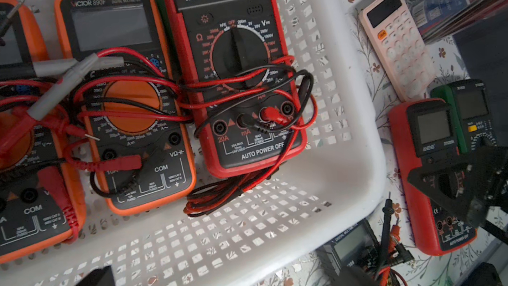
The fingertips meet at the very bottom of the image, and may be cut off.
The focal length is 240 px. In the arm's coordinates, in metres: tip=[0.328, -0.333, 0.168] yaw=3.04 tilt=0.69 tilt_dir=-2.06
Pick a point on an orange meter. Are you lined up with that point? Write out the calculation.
Orange meter: pixel (10, 222)
Where the gripper would land, going straight down: (183, 231)
Gap right in the image ≈ -0.120 m
Gap up in the image ≈ 0.011 m
Image right, in the arm's axes = (cos(yaw), sin(yaw)) = (cos(3.04), sin(3.04)) = (-0.995, 0.101)
Image up, in the arm's axes = (-sin(yaw), cos(yaw)) = (-0.101, -0.995)
Move = gap right × image right + gap up × image up = -0.120 × (-0.995, 0.101) + 0.011 × (-0.101, -0.995) = (0.118, -0.023) m
Target = tip + move = (0.328, -0.333) + (0.118, -0.023) = (0.446, -0.356) m
Distance to move = √(0.118² + (-0.023)²) = 0.120 m
Lined up (within 0.02 m)? 0.120 ≥ 0.02, so no
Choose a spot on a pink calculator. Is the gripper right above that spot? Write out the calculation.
Pink calculator: pixel (388, 21)
Where the gripper would land, going straight down: (183, 231)
Gap right in the image ≈ 0.281 m
Gap up in the image ≈ 0.246 m
Image right, in the arm's axes = (cos(yaw), sin(yaw)) = (cos(3.04), sin(3.04)) = (-0.995, 0.101)
Image up, in the arm's axes = (-sin(yaw), cos(yaw)) = (-0.101, -0.995)
Move = gap right × image right + gap up × image up = 0.281 × (-0.995, 0.101) + 0.246 × (-0.101, -0.995) = (-0.304, -0.216) m
Target = tip + move = (0.328, -0.333) + (-0.304, -0.216) = (0.024, -0.549) m
Distance to move = √((-0.304)² + (-0.216)²) = 0.373 m
Lined up (within 0.02 m)? 0.373 ≥ 0.02, so no
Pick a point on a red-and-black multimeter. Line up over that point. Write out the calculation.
Red-and-black multimeter: pixel (423, 137)
Where the gripper would land, going straight down: (183, 231)
Gap right in the image ≈ 0.310 m
Gap up in the image ≈ 0.092 m
Image right, in the arm's axes = (cos(yaw), sin(yaw)) = (cos(3.04), sin(3.04)) = (-0.995, 0.101)
Image up, in the arm's axes = (-sin(yaw), cos(yaw)) = (-0.101, -0.995)
Move = gap right × image right + gap up × image up = 0.310 × (-0.995, 0.101) + 0.092 × (-0.101, -0.995) = (-0.318, -0.060) m
Target = tip + move = (0.328, -0.333) + (-0.318, -0.060) = (0.010, -0.393) m
Distance to move = √((-0.318)² + (-0.060)²) = 0.324 m
Lined up before moving (within 0.02 m)? 0.324 ≥ 0.02, so no
